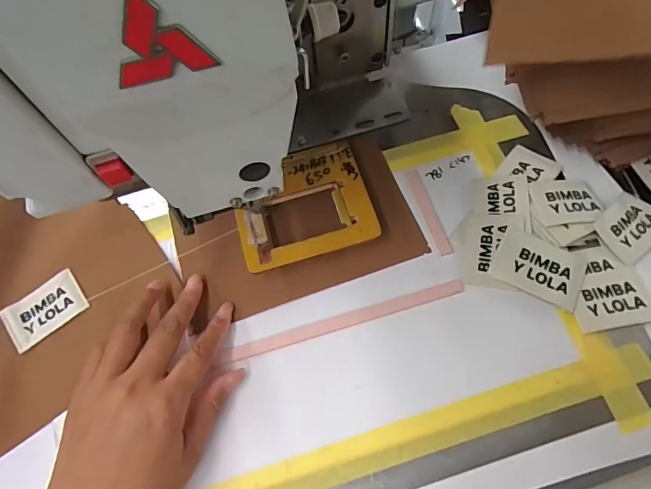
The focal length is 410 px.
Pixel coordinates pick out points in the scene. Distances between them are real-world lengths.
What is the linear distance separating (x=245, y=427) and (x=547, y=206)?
0.277m

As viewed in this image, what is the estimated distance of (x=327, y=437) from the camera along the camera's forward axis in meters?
0.276

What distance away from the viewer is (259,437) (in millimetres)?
277

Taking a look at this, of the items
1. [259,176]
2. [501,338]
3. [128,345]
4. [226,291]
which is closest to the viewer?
[259,176]

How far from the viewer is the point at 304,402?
28.7 centimetres

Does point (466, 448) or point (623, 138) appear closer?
point (466, 448)

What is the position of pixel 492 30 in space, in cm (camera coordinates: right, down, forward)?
(12.9, -16.4, 31.8)

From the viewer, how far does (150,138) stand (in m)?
0.195

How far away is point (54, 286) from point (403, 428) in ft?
0.940

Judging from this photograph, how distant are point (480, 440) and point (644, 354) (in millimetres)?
130

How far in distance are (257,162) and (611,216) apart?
0.273m

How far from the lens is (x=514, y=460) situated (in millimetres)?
266

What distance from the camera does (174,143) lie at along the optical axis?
202mm

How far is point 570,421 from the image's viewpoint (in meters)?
0.271

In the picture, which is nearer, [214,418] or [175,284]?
[214,418]

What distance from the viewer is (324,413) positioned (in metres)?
0.283

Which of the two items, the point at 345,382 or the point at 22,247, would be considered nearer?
the point at 345,382

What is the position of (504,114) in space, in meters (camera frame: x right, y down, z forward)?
(0.163, -0.118, 0.376)

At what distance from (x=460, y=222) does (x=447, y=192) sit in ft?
0.101

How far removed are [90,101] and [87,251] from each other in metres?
0.212

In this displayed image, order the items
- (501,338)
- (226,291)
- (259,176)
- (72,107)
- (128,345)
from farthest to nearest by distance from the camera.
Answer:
(226,291), (501,338), (128,345), (259,176), (72,107)

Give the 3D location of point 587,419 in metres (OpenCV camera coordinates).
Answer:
(0.172, 0.115, 0.271)

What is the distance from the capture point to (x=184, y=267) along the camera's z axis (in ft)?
1.091
